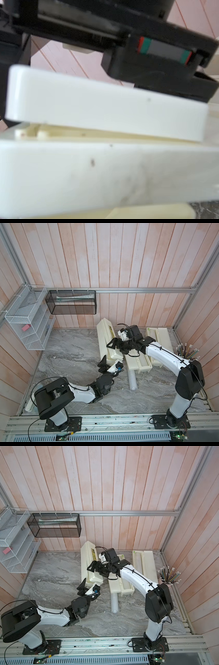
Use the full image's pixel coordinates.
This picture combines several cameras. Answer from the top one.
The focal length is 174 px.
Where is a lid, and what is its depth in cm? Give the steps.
Position in the image: (106, 102)
Endpoints: (7, 91), (207, 117)
Size in pixels = √((207 − 7)² + (117 − 91)²) = 202 px
Real size ≈ 6.7 cm
Distance from the camera = focal length × real size / size in pixels = 174 × 6.7 / 202 = 5.8 cm
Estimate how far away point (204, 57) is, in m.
0.07
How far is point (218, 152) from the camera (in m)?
0.06
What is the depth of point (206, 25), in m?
0.53
